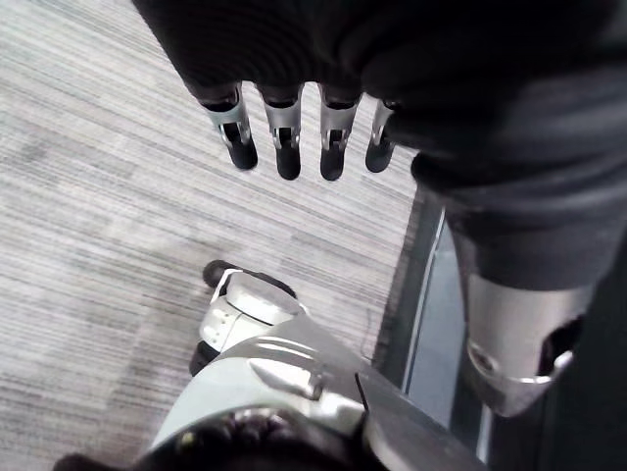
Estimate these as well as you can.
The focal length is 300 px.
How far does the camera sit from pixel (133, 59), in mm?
Roughly 569 millimeters from the viewpoint.

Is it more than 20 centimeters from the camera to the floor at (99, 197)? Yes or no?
Yes

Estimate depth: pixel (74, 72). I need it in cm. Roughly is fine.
I'd say 54 centimeters.

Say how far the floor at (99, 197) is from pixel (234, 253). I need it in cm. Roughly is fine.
They're about 25 centimeters apart.

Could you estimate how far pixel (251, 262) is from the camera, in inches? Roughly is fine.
I'd say 23 inches.

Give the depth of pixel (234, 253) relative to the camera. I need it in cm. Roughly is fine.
Roughly 59 centimeters from the viewpoint.

